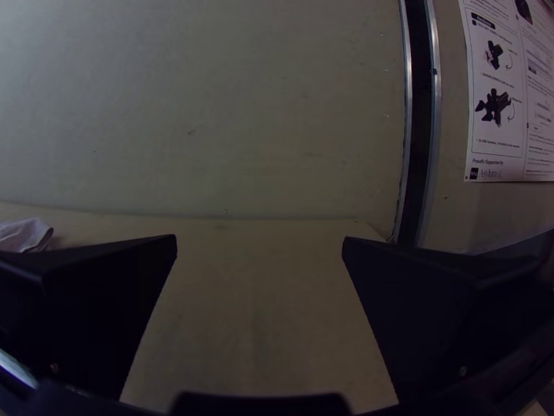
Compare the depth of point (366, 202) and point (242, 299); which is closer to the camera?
Point (242, 299)
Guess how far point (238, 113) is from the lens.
About 51.7 cm
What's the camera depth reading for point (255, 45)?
About 47.4 cm
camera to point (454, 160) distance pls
About 58.0 cm
